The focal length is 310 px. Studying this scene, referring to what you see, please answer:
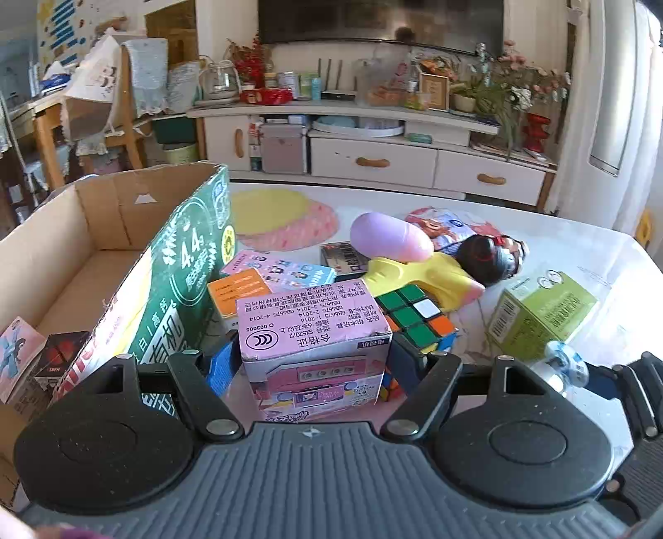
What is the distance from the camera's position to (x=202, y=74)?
4.081 ft

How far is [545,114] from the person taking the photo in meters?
1.056

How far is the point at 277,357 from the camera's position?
110 mm

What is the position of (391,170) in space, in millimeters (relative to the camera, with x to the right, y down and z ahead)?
(310, -391, 1185)

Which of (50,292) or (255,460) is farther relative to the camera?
(50,292)

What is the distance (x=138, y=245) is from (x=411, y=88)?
1194mm

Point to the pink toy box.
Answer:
(311, 332)

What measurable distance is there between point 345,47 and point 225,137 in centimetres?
70.0

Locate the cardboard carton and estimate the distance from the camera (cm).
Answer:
(104,232), 28.9 cm

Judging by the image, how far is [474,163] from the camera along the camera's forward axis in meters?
1.093

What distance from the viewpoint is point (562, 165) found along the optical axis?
3.233 feet

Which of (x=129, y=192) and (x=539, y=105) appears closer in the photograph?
(x=129, y=192)

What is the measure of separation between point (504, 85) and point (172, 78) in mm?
1645

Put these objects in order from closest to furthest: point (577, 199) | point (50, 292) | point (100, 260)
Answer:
point (50, 292) < point (100, 260) < point (577, 199)

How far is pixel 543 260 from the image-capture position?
0.298 m

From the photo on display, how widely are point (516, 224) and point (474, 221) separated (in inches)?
2.93

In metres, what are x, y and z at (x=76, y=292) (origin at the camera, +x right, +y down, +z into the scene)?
(-0.244, 0.027, 0.246)

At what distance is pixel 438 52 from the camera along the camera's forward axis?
3.542 feet

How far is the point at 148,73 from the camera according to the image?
1113 millimetres
